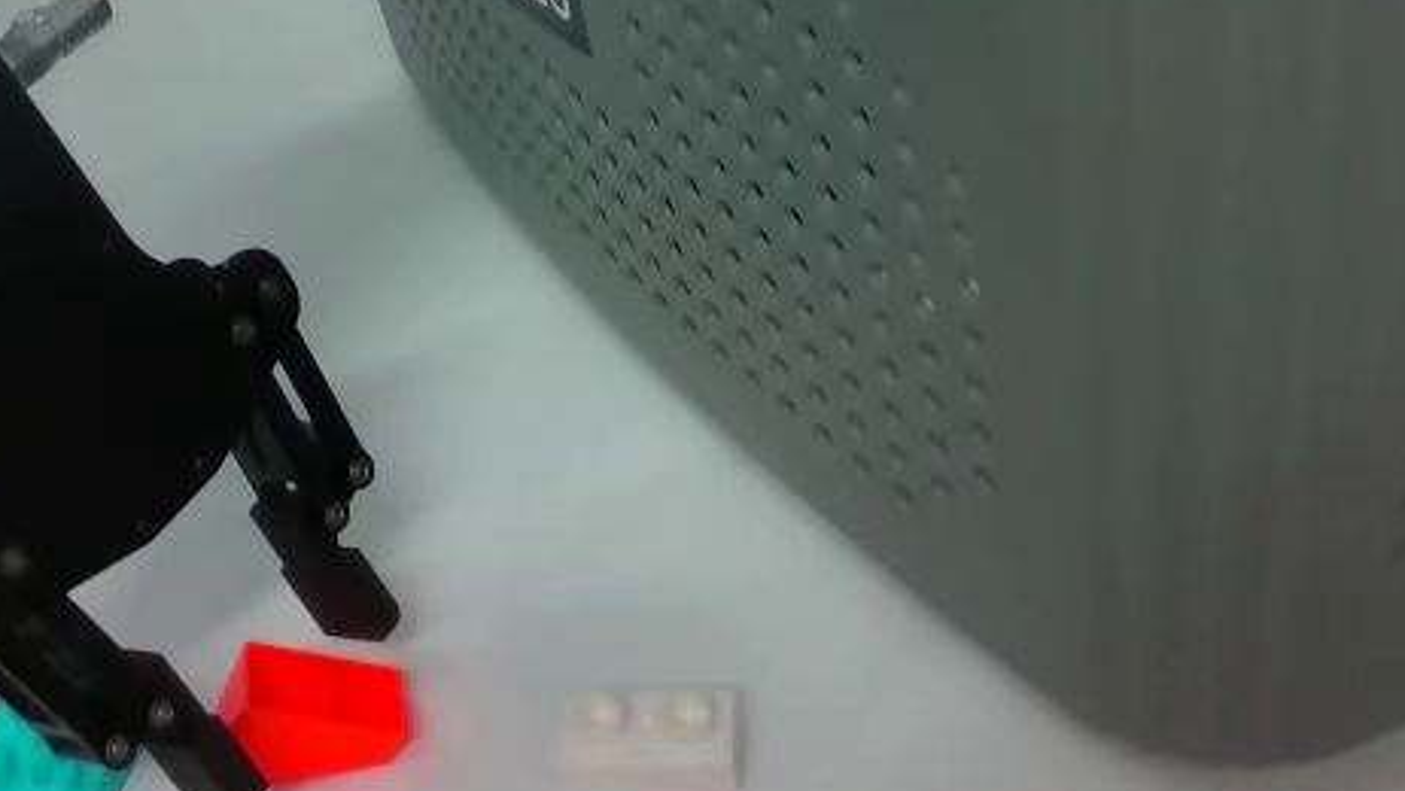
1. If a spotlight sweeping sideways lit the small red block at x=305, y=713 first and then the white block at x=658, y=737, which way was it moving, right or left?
Right
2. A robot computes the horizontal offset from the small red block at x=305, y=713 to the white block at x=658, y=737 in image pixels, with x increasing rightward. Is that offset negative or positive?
Positive
